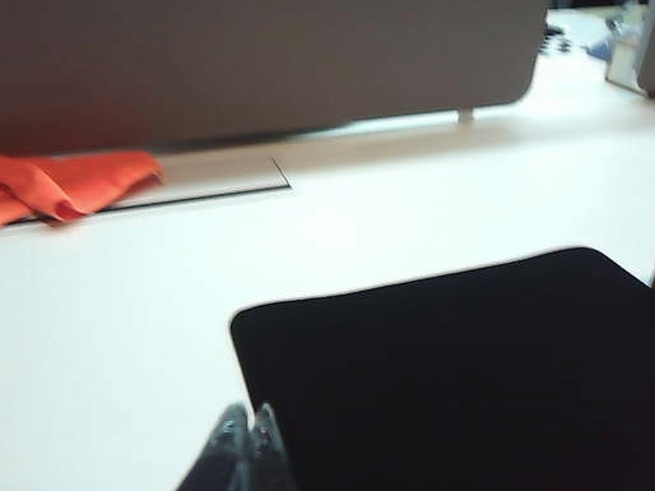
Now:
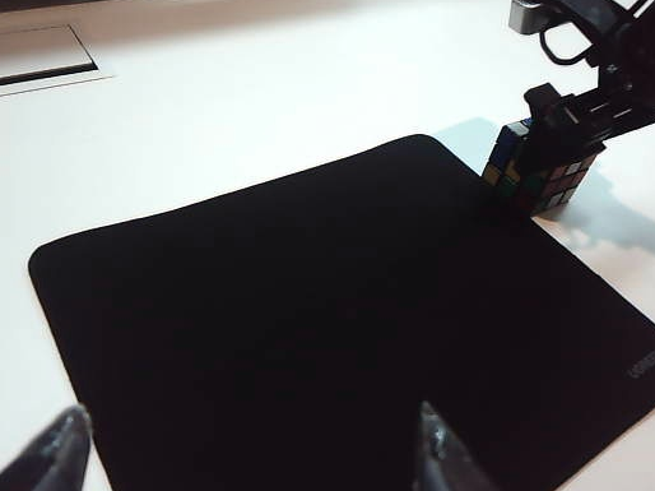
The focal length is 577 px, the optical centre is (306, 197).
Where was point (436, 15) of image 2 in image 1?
[601, 149]
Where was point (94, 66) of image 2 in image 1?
[289, 187]
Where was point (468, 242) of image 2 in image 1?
[635, 345]
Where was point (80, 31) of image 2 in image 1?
[280, 161]
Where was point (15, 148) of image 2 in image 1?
[227, 241]
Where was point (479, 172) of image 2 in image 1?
[648, 283]
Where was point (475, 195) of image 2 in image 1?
[644, 304]
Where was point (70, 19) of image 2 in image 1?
[273, 153]
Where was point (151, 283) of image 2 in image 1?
[325, 347]
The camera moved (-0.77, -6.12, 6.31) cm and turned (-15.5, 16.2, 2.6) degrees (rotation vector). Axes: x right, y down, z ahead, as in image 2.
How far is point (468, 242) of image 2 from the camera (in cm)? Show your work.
Match in image 1: (635, 345)
Lens distortion: small
Without the rotation = (635, 345) rotated by (15.5, -16.2, -2.6) degrees = (440, 168)
Disparity in y = 168 - 242 = -74 px
Pixels from centre = 168 - 197 = -29 px
Depth = (focal length * move down - pixels from centre * move ahead) / disparity = (577 * (-6.12) - (-29) * 6.31) / (-74) = (-3531.24 - (-182.99)) / (-74) = -3348.25 / (-74) = 45.2 cm
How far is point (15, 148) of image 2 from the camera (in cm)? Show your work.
Match in image 1: (227, 241)
Lens distortion: small
Without the rotation = (227, 241) rotated by (15.5, -16.2, -2.6) degrees = (44, 87)
Disparity in y = 87 - 148 = -61 px
Pixels from centre = 87 - 197 = -110 px
Depth = (focal length * move down - pixels from centre * move ahead) / disparity = (577 * (-6.12) - (-110) * 6.31) / (-61) = (-3531.24 - (-694.1)) / (-61) = -2837.14 / (-61) = 46.5 cm
